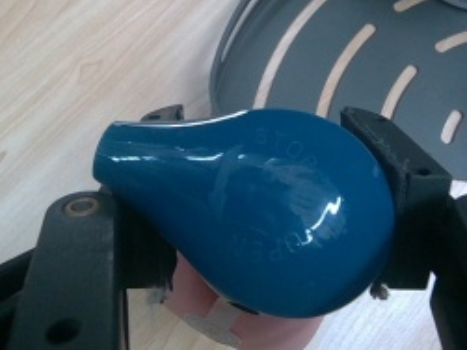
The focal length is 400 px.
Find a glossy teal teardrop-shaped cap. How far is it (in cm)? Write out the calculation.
Location: (255, 185)
Edges: (187, 122), (364, 287)
Span in the image = √((364 − 187)² + (287 − 122)²) = 242 px
True span ≈ 4.6 cm
Depth = focal length × true span ÷ span in the image = 400 × 4.6 ÷ 242 = 7.6 cm
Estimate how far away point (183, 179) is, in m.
0.076
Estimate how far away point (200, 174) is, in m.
0.075
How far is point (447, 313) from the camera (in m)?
0.072
